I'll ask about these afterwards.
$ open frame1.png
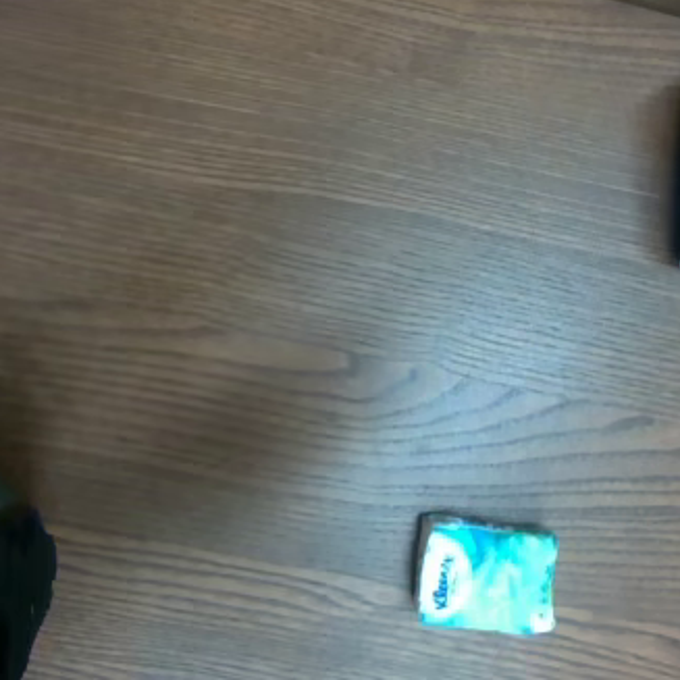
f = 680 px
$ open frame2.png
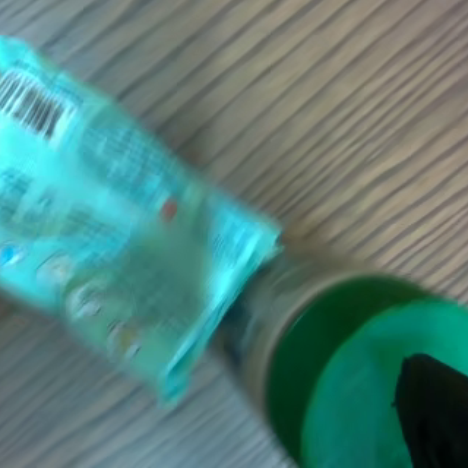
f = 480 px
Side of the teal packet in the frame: left.
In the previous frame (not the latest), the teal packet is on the right.
